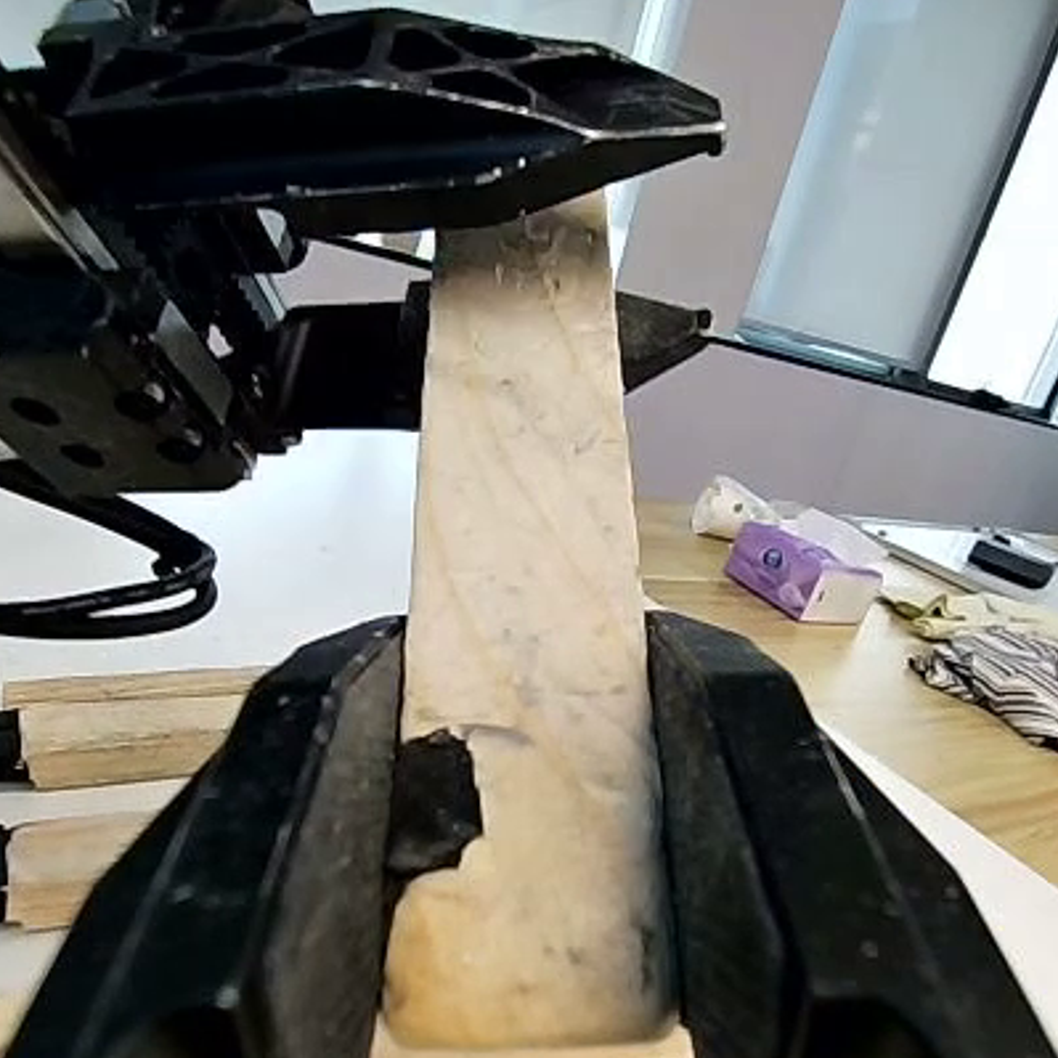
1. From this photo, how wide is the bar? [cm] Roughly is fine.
My estimate is 3 centimetres.
